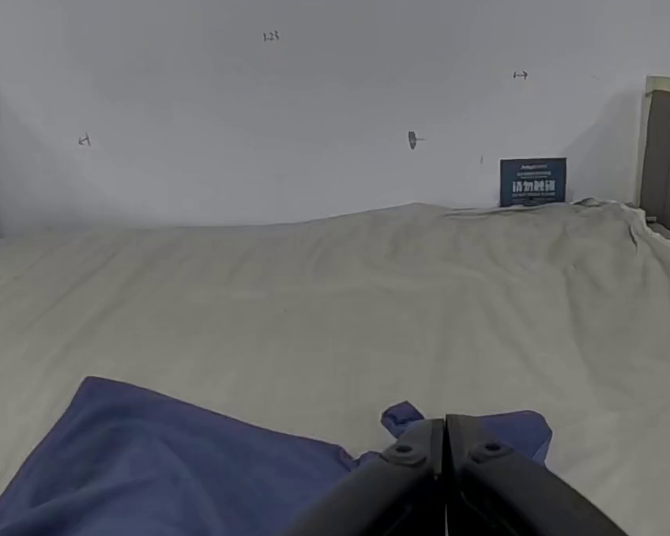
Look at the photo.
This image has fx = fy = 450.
<question>Is the surface at x=479, y=209 nearer to the point the photo was taken from than the surface at x=550, y=241? Answer yes or no.</question>
<answer>No.</answer>
<question>Which of the two, the surface at x=158, y=107 or the surface at x=221, y=319, is further from the camera?</question>
<answer>The surface at x=158, y=107.</answer>
<question>How far is the surface at x=472, y=21 from where the picture was taken? Answer in metres.</question>
<answer>Approx. 0.920 m.</answer>
<question>At what distance from the camera does the surface at x=359, y=187 appear? Answer in metres.</question>
<answer>Approx. 1.153 m.</answer>
<question>If I'm looking through this camera, how far away is the surface at x=624, y=15? Answer in metres.</question>
<answer>Approx. 0.824 m.</answer>
<question>How far is the surface at x=624, y=15 to the surface at x=221, y=319? Answer in metres.</question>
<answer>Approx. 1.137 m.</answer>
